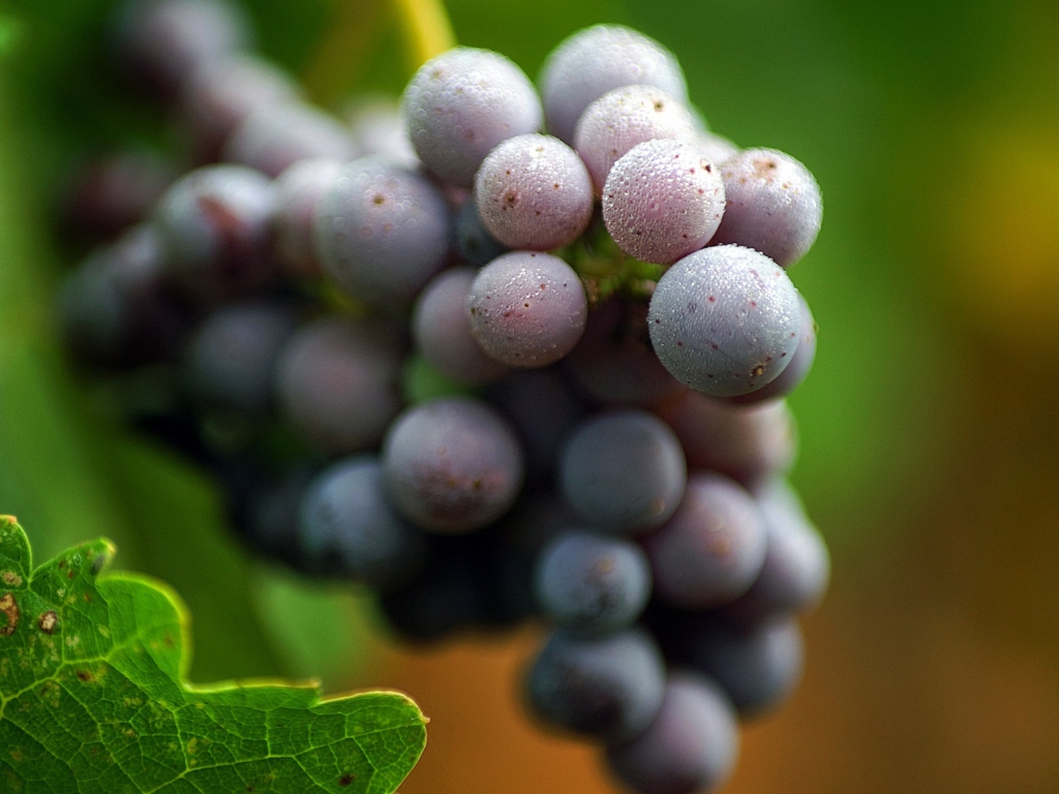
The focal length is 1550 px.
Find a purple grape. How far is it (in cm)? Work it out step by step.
Pixel: (724, 319)
Opposite edges: (652, 335), (799, 306)
Size in the image = √((799 - 652)² + (335 - 306)²) = 150 px
True size ≈ 1.4 cm
Distance from the camera = focal length × true size / size in the image = 1550 × 1.4 / 150 = 14.5 cm
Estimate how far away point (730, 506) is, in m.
0.18
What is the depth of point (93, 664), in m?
0.16
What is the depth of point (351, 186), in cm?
17.0
